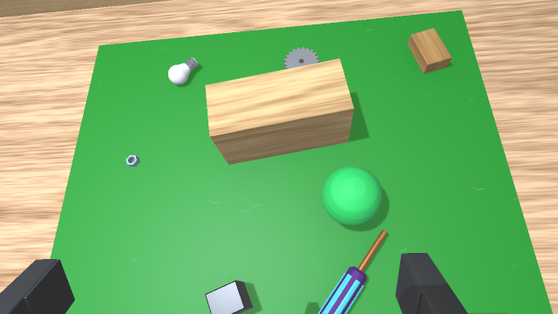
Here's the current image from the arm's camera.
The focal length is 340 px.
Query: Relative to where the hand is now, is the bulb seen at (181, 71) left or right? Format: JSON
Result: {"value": "left"}
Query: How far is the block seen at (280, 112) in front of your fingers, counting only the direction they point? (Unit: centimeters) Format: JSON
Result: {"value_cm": 24.8}
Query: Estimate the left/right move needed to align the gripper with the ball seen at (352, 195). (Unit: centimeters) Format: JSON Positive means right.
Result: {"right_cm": 8.2}
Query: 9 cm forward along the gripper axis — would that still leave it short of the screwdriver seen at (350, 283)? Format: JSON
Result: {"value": true}
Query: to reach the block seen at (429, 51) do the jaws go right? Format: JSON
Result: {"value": true}
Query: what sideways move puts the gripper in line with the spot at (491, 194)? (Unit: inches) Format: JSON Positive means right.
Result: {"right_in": 9.5}
